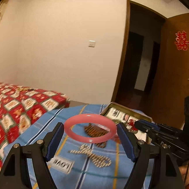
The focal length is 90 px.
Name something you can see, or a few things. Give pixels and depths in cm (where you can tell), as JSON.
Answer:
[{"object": "red patterned cover", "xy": [1, 110]}, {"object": "open wooden door", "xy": [176, 72]}, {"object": "white LOVE label", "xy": [61, 164], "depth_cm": 15.0}, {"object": "blue checked cloth", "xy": [74, 171], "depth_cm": 14.1}, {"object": "gold chain", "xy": [96, 157]}, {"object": "pink bangle", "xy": [74, 135]}]

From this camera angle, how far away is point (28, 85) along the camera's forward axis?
137.7 centimetres

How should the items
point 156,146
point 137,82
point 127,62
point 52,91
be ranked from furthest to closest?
point 137,82 > point 127,62 > point 52,91 > point 156,146

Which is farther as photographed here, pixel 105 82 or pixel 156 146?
pixel 105 82

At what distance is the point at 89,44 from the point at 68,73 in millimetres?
540

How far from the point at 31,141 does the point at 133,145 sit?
0.772ft

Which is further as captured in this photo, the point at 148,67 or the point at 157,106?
the point at 148,67

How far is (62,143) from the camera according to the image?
0.680 feet

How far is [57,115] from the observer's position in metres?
0.294

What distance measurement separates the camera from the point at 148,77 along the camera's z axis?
2.725 m

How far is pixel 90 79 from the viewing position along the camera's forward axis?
1.318 metres

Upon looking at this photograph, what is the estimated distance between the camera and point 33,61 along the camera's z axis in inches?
47.44

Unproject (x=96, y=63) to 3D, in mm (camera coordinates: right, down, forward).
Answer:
(29, -442, 1224)

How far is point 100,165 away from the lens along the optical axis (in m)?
0.165

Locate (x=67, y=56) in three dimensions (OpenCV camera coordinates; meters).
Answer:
(-0.385, -0.570, 1.189)

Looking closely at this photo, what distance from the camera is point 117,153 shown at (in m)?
0.206

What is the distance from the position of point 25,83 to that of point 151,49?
3.656 meters

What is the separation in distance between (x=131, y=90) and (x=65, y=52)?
2538 mm
